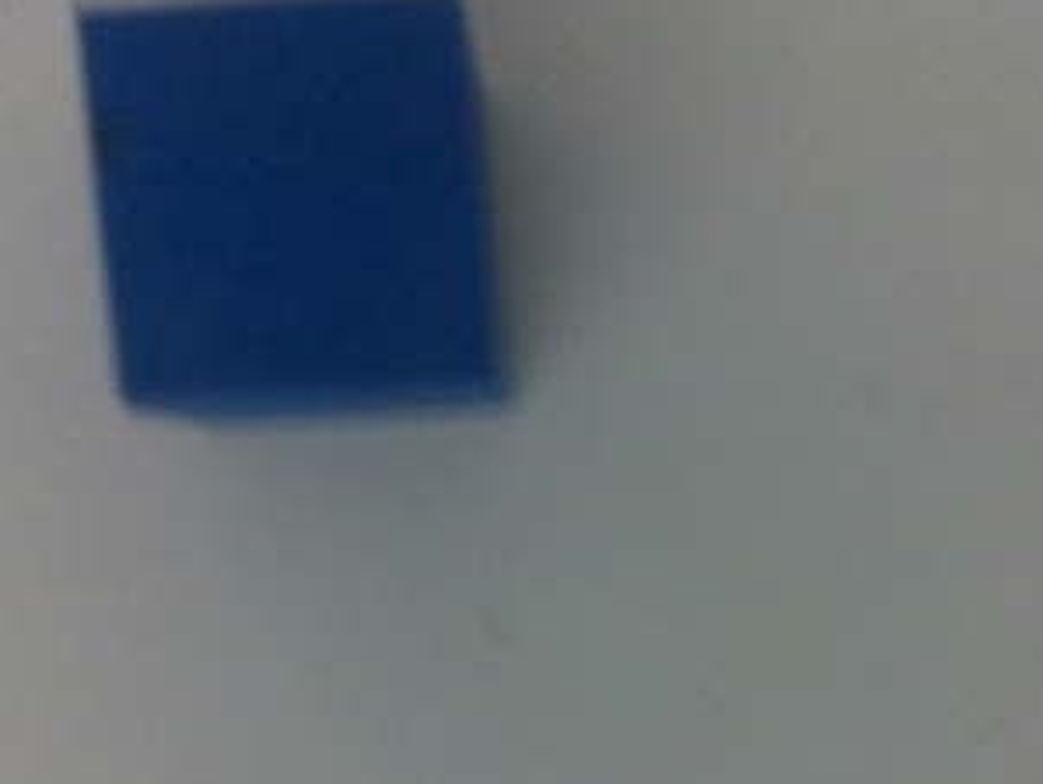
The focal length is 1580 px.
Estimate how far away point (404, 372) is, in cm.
20.6
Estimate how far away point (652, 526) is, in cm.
25.8
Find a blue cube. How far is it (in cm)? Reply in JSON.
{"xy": [295, 201], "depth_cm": 20.4}
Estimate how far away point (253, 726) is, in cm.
25.7
